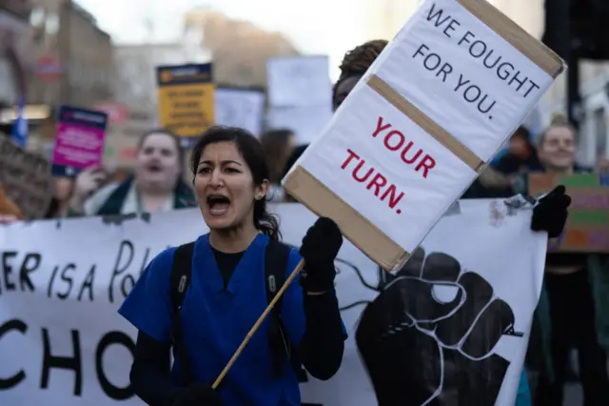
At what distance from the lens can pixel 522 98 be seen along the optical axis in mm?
2408

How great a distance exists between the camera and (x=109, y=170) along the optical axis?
1276 centimetres

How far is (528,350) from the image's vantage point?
3.87m

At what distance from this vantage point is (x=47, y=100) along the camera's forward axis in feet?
123

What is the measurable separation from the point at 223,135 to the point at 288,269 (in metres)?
0.41

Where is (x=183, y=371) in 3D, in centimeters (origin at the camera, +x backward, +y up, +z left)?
(-235, -44, 32)

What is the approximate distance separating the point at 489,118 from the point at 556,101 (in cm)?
2512

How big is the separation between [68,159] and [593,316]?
13.8 feet

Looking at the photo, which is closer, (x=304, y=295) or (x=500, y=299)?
(x=304, y=295)

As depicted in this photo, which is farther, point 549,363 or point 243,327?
point 549,363

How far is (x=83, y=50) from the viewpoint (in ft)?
137

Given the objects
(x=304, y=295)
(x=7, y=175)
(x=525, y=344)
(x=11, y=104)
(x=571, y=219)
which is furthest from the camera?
(x=11, y=104)

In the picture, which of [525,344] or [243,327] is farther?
[525,344]

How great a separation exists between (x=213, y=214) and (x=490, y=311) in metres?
1.17

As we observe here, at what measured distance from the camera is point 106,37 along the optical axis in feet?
146

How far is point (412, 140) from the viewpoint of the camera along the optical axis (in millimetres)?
2414

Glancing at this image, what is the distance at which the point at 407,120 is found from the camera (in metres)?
2.42

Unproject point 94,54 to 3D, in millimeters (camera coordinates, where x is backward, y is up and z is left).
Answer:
(-43812, 7232, 10255)

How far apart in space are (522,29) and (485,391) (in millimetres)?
1241

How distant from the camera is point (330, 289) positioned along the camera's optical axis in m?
2.22

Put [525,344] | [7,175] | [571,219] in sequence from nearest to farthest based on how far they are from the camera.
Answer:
[525,344]
[571,219]
[7,175]

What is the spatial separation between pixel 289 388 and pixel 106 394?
55.6 inches

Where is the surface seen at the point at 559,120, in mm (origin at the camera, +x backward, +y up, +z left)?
(-5871, 539, -1673)
